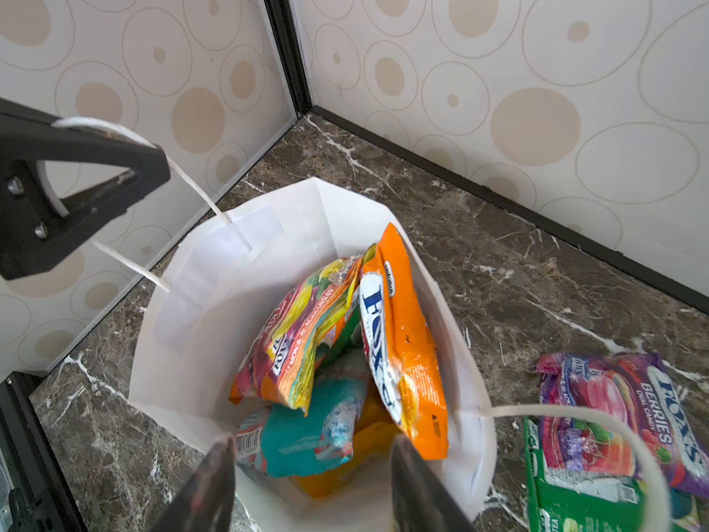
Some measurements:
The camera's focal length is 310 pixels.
(1) If the gripper moved a little to the left in this view, would it get closer to the orange packet at pixel (402, 349)?
Solution: no
(2) From the camera's view, does putting your hand on the left side of the yellow packet at pixel (301, 339) and pushing move the yellow packet at pixel (301, 339) toward the purple packet at pixel (641, 417)?
Solution: yes
(3) Seen from the camera, is the motion left or right when the hand shifts sideways from where the purple packet at pixel (641, 417) is to where the teal packet at pixel (301, 437) is?
Solution: left
(4) If a cursor that belongs on the orange packet at pixel (402, 349) sat on the green packet at pixel (592, 524) instead, which way would it be off, right or left?
Solution: right
